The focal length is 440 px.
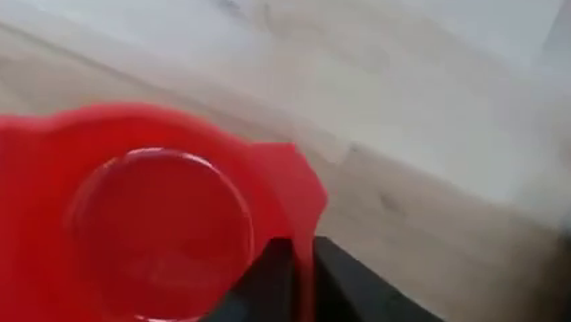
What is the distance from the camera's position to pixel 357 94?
145 millimetres

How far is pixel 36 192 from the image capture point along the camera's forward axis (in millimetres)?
110

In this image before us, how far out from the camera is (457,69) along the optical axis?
0.15 m

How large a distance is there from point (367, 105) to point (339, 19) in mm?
29

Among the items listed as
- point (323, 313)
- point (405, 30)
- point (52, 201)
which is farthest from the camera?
point (405, 30)

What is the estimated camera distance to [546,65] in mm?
156

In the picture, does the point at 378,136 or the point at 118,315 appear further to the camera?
the point at 378,136

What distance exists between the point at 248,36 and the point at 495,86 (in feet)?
0.28

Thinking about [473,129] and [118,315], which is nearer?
[118,315]

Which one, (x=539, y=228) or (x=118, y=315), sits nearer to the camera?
(x=118, y=315)

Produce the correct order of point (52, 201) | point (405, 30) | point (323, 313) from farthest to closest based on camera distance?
point (405, 30) > point (52, 201) > point (323, 313)

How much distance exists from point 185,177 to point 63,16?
0.06 metres

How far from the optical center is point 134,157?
0.12 metres

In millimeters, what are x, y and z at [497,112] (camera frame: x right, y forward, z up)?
(72, 155, 16)

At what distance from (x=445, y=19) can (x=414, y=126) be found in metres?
0.04

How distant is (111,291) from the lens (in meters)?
0.12

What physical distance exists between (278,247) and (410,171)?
71mm

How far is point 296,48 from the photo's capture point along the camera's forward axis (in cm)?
14.0

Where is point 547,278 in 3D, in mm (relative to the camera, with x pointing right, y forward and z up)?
(96, 164, -43)

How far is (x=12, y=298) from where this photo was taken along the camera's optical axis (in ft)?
0.33

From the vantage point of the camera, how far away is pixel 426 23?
5.79 inches

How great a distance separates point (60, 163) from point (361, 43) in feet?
0.32

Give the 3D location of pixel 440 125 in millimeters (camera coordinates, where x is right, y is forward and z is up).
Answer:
(52, 151, 12)
